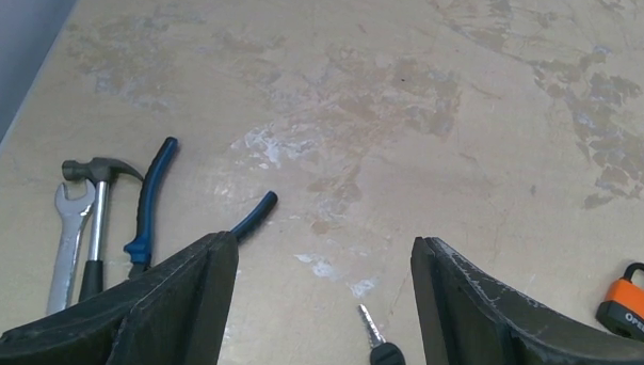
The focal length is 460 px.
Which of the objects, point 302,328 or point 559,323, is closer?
point 559,323

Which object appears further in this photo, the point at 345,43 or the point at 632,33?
the point at 632,33

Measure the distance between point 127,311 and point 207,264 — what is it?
0.122ft

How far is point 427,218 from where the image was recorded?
0.417 meters

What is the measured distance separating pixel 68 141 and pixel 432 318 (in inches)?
15.54

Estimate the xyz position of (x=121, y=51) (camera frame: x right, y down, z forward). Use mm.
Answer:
(-194, -127, 450)

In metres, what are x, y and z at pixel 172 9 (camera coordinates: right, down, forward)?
(-0.153, -0.178, 0.473)

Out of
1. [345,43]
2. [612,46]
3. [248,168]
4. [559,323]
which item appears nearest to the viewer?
[559,323]

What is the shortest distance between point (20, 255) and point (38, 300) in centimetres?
4.1

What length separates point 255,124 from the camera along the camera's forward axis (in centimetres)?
43.5

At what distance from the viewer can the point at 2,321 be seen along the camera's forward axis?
0.361 m

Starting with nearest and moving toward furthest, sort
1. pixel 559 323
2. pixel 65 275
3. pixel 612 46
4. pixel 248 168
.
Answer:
pixel 559 323
pixel 65 275
pixel 248 168
pixel 612 46

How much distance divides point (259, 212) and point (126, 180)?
119mm

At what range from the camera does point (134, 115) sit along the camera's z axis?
16.86 inches

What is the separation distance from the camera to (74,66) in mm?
441

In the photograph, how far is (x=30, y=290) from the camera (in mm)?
370

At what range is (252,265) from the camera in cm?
39.0

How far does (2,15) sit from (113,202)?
195 mm

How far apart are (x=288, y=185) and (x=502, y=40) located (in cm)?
29.2

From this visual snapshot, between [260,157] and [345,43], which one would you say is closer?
[260,157]

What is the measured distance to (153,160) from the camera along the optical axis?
1.359 feet

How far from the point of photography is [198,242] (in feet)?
0.433

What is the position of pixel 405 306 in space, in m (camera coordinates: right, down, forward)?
(0.071, 0.104, 0.388)
